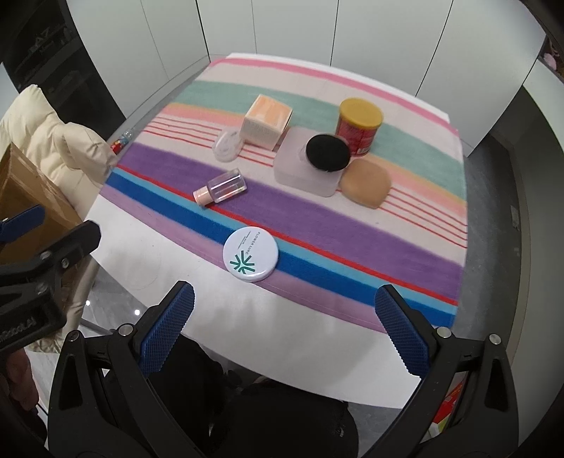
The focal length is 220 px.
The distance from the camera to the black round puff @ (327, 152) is 23.3 centimeters.
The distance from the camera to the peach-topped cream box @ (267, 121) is 23.9 centimeters.
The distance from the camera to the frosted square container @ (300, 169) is 23.9 centimeters.
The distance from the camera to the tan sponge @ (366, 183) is 24.1 centimeters.
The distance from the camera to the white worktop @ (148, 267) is 22.2 centimeters.
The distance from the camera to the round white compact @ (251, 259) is 21.0 centimeters.
